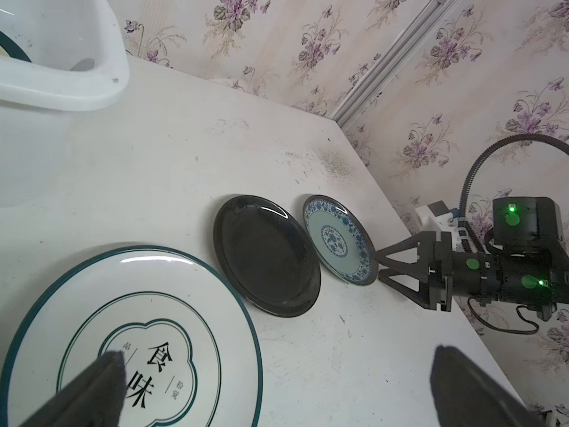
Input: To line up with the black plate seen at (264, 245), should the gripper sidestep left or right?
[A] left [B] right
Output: [A]
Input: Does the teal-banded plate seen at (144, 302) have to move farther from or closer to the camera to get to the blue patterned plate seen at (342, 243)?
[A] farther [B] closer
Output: [A]
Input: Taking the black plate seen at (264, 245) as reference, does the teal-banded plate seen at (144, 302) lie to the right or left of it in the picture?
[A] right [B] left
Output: [B]
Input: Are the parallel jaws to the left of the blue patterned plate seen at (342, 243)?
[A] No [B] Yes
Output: [B]
